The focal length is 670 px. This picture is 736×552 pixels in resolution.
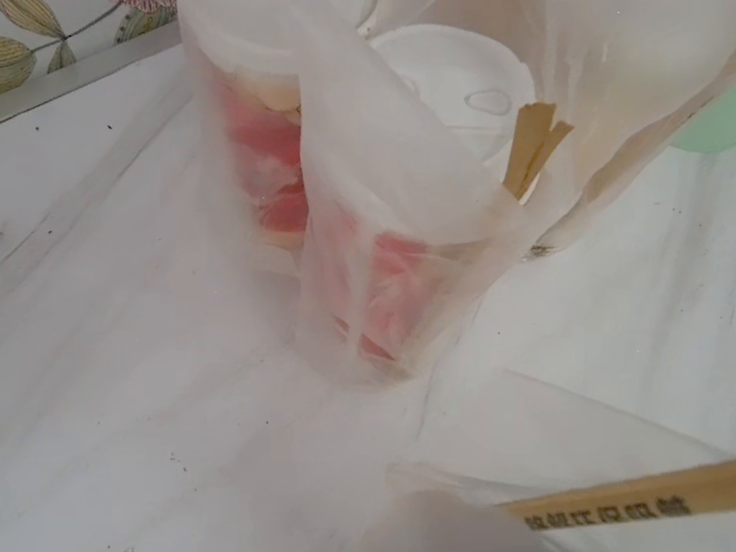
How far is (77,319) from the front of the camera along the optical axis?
1.271 feet

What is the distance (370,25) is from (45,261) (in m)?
0.252

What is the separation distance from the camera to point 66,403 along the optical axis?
0.364 metres

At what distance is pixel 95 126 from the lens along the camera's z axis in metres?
0.451

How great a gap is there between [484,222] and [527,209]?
0.014 metres

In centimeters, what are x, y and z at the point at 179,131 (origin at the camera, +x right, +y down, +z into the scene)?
(-12.8, -9.1, 45.6)

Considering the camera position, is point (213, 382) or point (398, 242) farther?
point (213, 382)

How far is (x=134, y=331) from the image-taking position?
0.387m

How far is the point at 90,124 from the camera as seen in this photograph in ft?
1.481

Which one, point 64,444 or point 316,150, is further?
point 64,444

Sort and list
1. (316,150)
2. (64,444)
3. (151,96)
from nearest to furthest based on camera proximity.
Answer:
(316,150) < (64,444) < (151,96)

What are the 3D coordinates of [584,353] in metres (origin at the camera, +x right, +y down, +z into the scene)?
(0.132, 0.045, 0.410)

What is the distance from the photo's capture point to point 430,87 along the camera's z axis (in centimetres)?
25.8

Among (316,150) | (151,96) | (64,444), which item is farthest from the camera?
(151,96)

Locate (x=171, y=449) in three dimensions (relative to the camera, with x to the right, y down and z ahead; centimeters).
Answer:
(-10.8, 8.9, 35.8)

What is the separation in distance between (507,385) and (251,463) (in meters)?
0.155

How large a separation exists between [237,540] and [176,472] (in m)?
0.048

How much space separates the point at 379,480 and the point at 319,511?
0.120ft

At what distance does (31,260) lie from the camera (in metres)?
0.401

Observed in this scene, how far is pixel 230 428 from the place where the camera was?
0.367m

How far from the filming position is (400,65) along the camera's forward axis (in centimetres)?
25.9

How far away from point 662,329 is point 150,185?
33.8 cm

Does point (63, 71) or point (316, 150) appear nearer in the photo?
point (316, 150)
